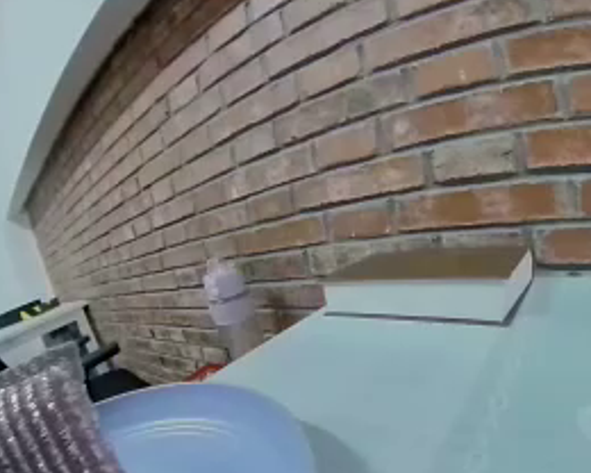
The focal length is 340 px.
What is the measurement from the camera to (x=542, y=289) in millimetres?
331

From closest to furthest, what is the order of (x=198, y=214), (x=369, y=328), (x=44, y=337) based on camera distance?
(x=369, y=328), (x=198, y=214), (x=44, y=337)

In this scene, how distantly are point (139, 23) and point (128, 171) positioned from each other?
1.325ft

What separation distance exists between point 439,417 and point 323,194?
1.439ft

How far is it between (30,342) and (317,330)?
5.685 feet

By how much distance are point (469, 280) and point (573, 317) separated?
0.10m

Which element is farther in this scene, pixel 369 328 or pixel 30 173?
pixel 30 173

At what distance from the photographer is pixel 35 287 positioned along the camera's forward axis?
6.473ft

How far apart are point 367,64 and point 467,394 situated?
0.46 metres

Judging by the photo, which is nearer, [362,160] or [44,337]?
[362,160]

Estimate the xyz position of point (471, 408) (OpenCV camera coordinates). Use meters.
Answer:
(0.112, 0.103, 0.179)

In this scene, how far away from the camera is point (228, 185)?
72.0 centimetres

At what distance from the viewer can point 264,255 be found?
691 mm

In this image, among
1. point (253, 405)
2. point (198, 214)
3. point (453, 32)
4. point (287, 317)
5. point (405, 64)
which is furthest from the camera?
point (198, 214)

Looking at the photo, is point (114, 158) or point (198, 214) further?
point (114, 158)

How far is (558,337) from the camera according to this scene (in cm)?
22.9

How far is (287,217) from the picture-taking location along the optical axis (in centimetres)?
63.7

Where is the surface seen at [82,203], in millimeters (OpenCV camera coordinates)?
(-840, -162, 1277)

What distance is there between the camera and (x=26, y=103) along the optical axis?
1113mm

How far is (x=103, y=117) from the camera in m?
1.02

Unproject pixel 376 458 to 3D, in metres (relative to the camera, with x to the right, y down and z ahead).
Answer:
(0.045, 0.121, 0.159)

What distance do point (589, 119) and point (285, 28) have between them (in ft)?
1.54

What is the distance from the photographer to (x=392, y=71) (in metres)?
0.47
